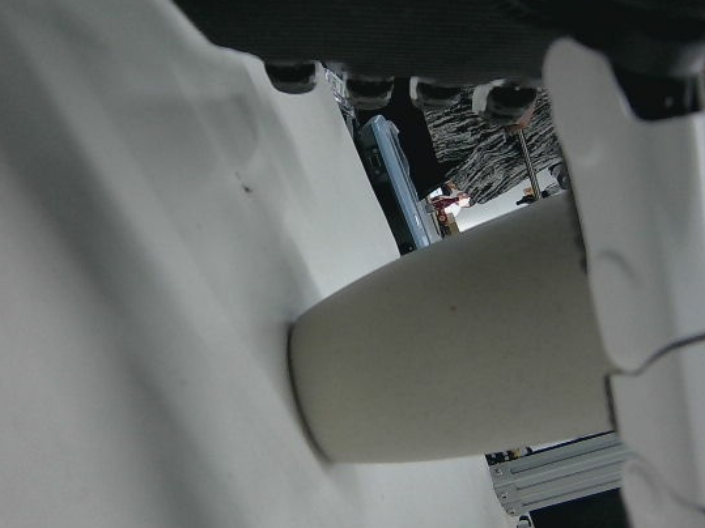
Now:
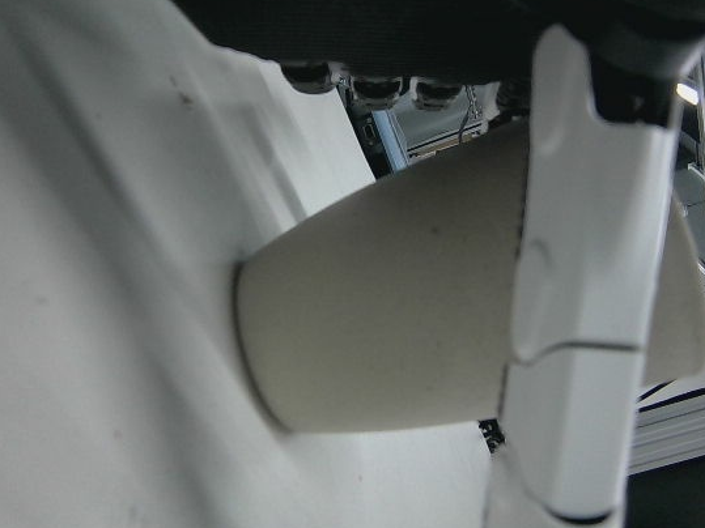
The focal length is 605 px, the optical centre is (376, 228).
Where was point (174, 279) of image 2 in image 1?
[251, 347]
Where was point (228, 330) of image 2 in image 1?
[286, 382]
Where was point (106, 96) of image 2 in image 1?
[200, 207]
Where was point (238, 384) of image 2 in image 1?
[296, 427]
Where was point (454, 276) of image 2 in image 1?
[467, 346]
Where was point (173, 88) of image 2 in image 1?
[236, 180]
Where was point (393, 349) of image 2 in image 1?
[419, 401]
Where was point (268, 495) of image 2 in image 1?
[320, 515]
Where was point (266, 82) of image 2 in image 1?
[296, 149]
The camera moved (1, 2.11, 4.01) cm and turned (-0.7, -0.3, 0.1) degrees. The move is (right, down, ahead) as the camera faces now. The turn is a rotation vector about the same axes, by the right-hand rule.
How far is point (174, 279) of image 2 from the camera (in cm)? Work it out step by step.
In image 1: (251, 347)
Lens distortion: small
Without the rotation = (251, 347) rotated by (0.7, 0.3, -0.1) degrees = (255, 339)
Parallax in x = 255 − 174 = 81 px
Pixels from centre = 255 − 376 = -121 px
Depth = (focal length × move right − pixels from centre × move ahead) ÷ parallax = (605 × 1 − (-121) × 4.01) ÷ 81 = (605 − (-485.21)) ÷ 81 = 1090.21 ÷ 81 = 13.5 cm
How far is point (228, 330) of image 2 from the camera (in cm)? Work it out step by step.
In image 1: (286, 382)
Lens distortion: small
Without the rotation = (286, 382) rotated by (0.7, 0.3, -0.1) degrees = (290, 374)
Parallax in x = 290 − 228 = 62 px
Pixels from centre = 290 − 376 = -86 px
Depth = (focal length × move right − pixels from centre × move ahead) ÷ parallax = (605 × 1 − (-86) × 4.01) ÷ 62 = (605 − (-344.86)) ÷ 62 = 949.86 ÷ 62 = 15.3 cm
